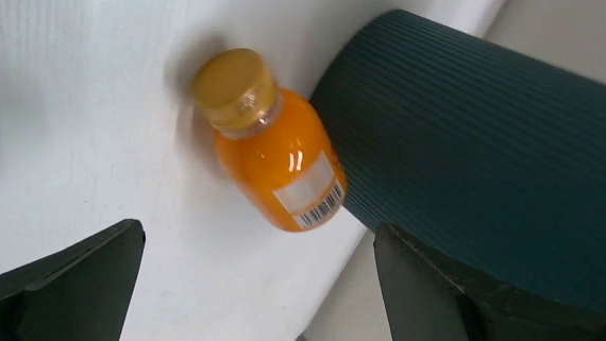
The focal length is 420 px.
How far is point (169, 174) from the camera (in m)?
0.24
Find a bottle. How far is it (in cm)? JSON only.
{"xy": [273, 147], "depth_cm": 21.5}
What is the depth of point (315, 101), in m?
0.31
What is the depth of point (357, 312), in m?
0.92
